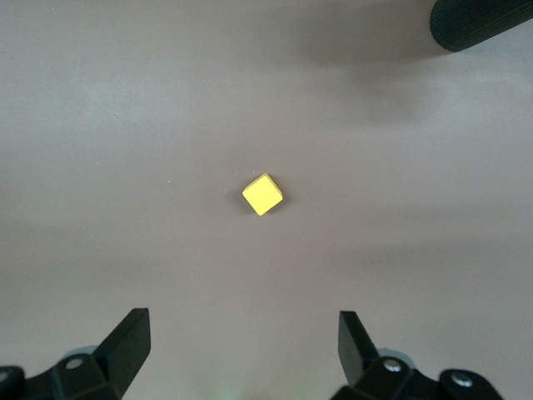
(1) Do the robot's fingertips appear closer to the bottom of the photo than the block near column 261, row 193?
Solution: yes
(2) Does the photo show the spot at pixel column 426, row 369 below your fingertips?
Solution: yes
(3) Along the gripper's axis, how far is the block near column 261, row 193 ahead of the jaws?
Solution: ~14.6 inches
